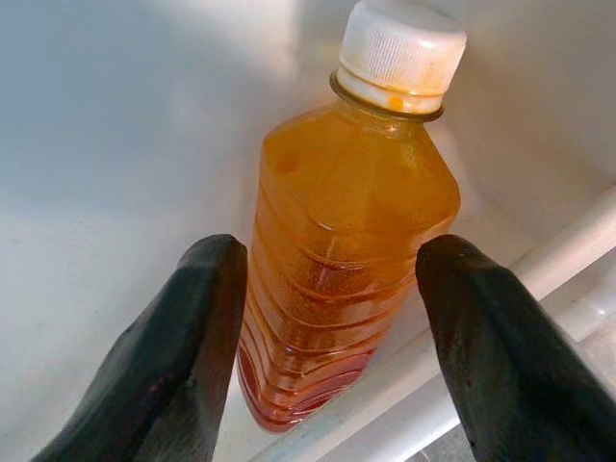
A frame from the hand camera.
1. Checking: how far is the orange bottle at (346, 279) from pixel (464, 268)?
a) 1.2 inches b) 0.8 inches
a
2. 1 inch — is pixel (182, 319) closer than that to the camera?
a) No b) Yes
a
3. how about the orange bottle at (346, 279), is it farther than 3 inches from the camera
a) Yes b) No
a
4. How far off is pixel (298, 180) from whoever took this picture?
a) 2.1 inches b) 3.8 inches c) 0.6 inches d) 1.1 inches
b
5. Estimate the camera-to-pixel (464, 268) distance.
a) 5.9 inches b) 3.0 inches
b
